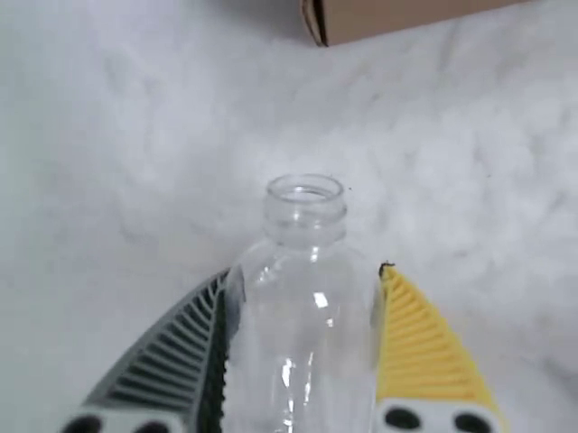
> what is distance of the uncapped bottle near x=306, y=316 to the camera
14.1 cm.
> Is the spot at pixel x=528, y=348 further back in the scene than the spot at pixel x=73, y=322? Reply YES or NO.
NO
> Say the depth of the spot at pixel x=364, y=189.
Looks like 14.4 cm.
> The uncapped bottle near x=306, y=316 and the spot at pixel x=465, y=188: distance?
My estimate is 7.0 cm.
> distance from camera to the spot at pixel x=14, y=160?
Depth: 16.2 cm.
